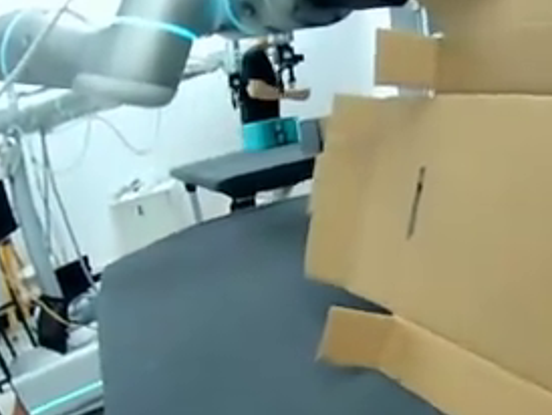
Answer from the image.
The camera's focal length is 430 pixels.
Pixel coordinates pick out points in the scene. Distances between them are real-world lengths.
Q1. Let me check the distance from the spot at (220,343) to the spot at (65,407). Answer in a sentence.
A1. They're about 1.44 m apart.

Q2. Let me check the distance from the spot at (57,353) to the spot at (63,178). Answer in a sentence.
A2. They're about 1.63 m apart.

Q3. Let me check the distance from the spot at (222,75) to the spot at (142,131). Answer in a sentence.
A3. They're about 0.71 m apart.

Q4. Which object lies further away from the lens, the spot at (57,353) or the spot at (222,75)? Answer in a sentence.
A4. The spot at (222,75) lies farther out.

